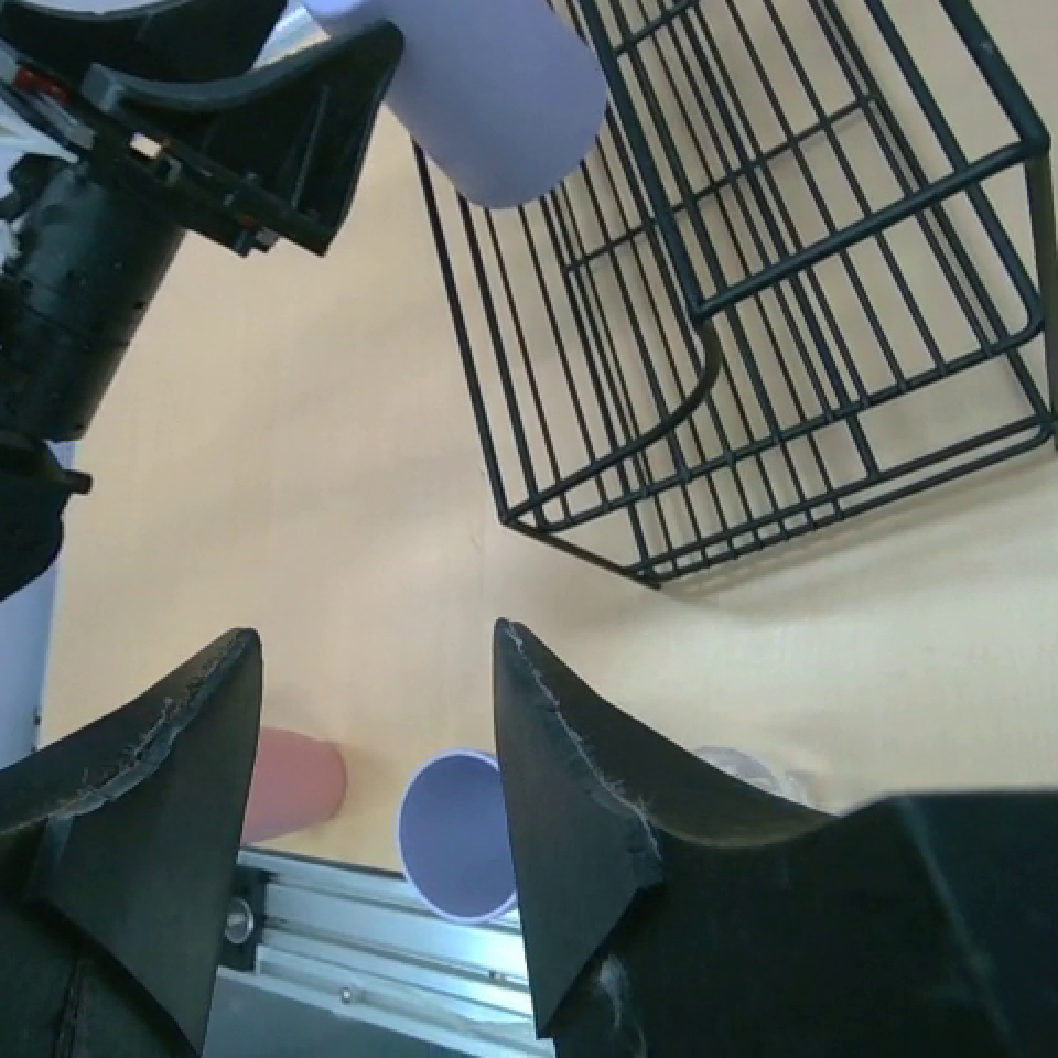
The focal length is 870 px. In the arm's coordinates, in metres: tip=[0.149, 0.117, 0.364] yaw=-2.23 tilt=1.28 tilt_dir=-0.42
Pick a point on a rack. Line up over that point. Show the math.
Rack: at (776, 320)
Where the gripper would land: (858, 754)
Offset right in the image ≈ -0.001 m
Offset up in the image ≈ 0.228 m
Image right, in the arm's axes = (cos(yaw), sin(yaw)) = (cos(-2.23), sin(-2.23)) = (-0.612, -0.790)
Image up, in the arm's axes = (-sin(yaw), cos(yaw)) = (0.790, -0.612)
Move = offset right * image right + offset up * image up = -0.001 * (-0.612, -0.790) + 0.228 * (0.790, -0.612) = (0.181, -0.139) m
New position = tip + move = (0.149, 0.117) + (0.181, -0.139) = (0.330, -0.022) m
Length of the move = sqrt(0.181^2 + (-0.139)^2) = 0.228 m
Lined up already (within 0.02 m)? 0.228 >= 0.02, so no
